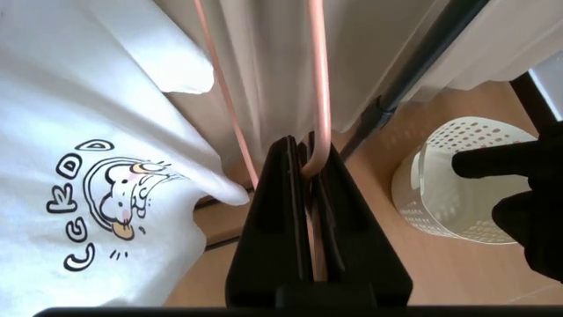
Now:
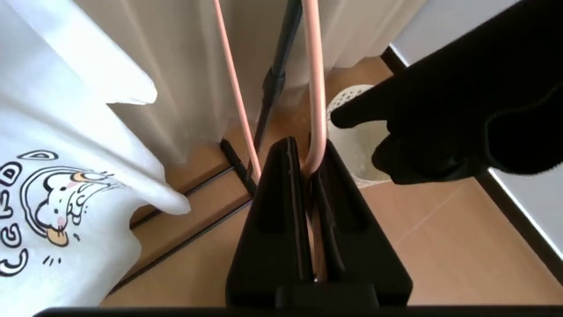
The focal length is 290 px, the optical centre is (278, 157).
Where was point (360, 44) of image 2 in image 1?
[488, 66]
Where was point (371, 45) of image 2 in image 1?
[503, 67]
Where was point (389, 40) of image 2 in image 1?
[530, 66]
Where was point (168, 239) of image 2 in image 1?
[226, 231]
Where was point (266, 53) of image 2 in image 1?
[372, 65]
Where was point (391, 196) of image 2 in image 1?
[483, 254]
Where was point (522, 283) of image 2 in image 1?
out of view
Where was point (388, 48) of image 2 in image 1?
[525, 74]
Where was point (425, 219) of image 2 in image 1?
[524, 295]
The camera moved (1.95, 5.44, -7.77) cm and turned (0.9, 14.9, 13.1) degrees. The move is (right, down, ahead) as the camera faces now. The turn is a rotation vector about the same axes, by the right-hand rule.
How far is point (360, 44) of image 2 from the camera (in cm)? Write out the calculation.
In image 1: (488, 66)
Lens distortion: small
Without the rotation = (488, 66) rotated by (-0.9, -14.9, -13.1) degrees = (368, 50)
Shift in x = 368 - 360 = 8 px, too small to triangulate
Depth by eye ≈ 126.3 cm
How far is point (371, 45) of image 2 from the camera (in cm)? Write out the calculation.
In image 1: (503, 67)
Lens distortion: small
Without the rotation = (503, 67) rotated by (-0.9, -14.9, -13.1) degrees = (380, 50)
Shift in x = 380 - 371 = 9 px, too small to triangulate
Depth by eye ≈ 136.1 cm
